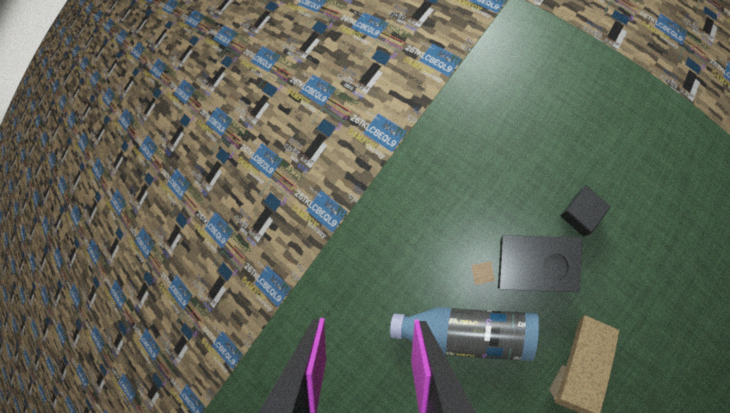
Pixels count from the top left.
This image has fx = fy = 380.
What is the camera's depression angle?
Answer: 69°.
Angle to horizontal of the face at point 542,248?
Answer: 0°.
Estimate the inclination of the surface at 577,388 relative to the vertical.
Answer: 55°.
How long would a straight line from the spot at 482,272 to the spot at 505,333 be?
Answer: 79 millimeters.
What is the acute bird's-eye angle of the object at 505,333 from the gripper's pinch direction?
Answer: 4°.
